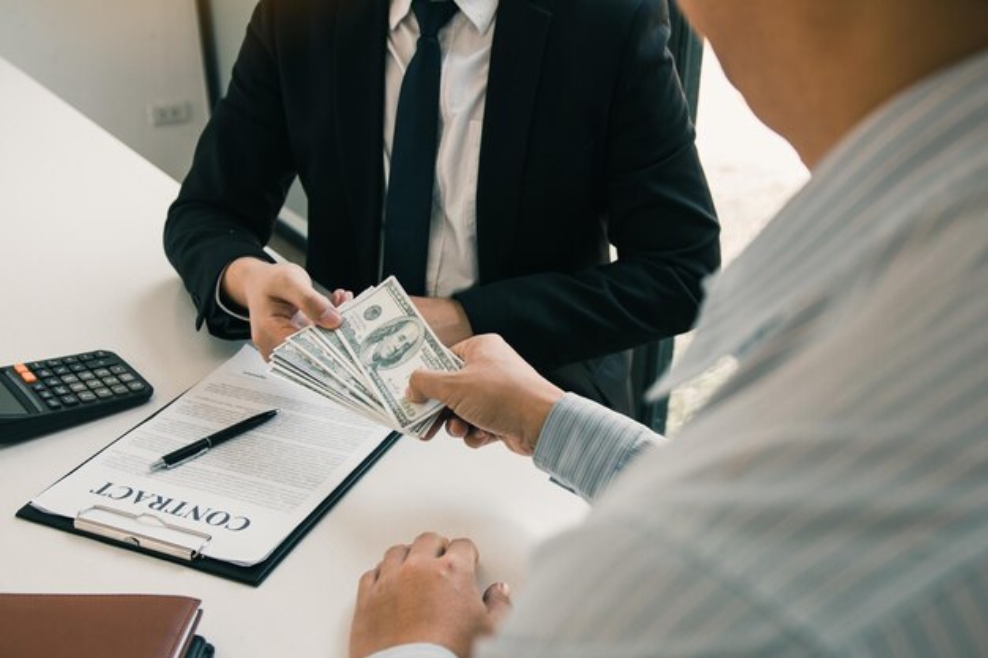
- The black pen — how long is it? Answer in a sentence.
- It's 0.13 m long.
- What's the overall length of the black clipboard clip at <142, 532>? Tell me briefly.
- close to 0.11 m
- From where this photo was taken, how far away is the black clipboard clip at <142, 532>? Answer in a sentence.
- It's roughly 1.32 m from the lens.
